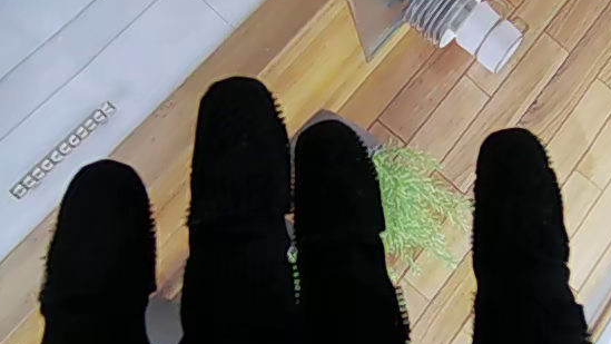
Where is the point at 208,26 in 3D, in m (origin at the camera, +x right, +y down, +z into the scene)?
(-0.065, -0.100, 0.419)

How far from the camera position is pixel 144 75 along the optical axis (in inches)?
15.96

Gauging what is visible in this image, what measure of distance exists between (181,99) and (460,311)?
9.34 inches

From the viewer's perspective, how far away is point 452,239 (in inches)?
16.63

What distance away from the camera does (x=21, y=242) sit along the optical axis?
0.376 m

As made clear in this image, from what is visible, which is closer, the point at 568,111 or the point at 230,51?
the point at 230,51

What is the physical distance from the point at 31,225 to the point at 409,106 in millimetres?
256

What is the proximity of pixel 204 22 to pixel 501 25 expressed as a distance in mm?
223

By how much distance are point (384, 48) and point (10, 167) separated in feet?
0.839

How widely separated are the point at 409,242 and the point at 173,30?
21.5cm

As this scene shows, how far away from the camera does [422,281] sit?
16.33 inches

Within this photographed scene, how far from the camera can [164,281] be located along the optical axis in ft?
1.300

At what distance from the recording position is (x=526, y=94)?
449mm

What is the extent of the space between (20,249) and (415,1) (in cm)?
31.2

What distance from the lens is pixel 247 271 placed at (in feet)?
0.323

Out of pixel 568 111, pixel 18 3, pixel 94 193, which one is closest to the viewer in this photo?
pixel 94 193

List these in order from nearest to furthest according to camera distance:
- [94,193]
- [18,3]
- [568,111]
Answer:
[94,193], [18,3], [568,111]

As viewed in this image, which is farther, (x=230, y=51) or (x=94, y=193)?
(x=230, y=51)

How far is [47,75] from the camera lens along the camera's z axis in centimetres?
38.8

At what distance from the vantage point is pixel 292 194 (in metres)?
0.110

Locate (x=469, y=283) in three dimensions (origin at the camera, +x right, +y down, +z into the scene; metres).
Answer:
(0.115, 0.077, 0.421)

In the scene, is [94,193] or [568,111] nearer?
[94,193]

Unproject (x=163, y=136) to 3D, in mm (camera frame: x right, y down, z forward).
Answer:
(-91, -24, 405)
